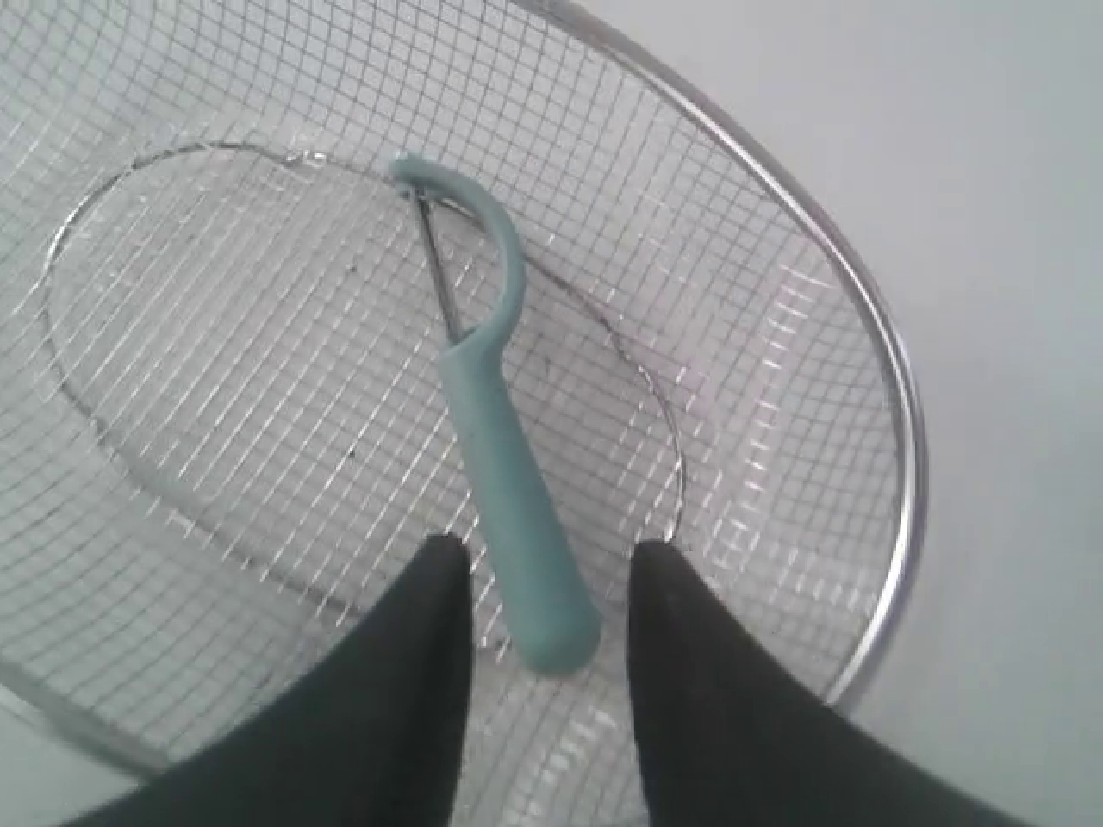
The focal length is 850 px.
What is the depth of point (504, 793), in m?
0.245
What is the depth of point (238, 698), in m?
0.246
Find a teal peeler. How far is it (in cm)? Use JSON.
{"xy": [500, 466], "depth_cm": 24.0}
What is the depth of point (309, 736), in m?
0.070
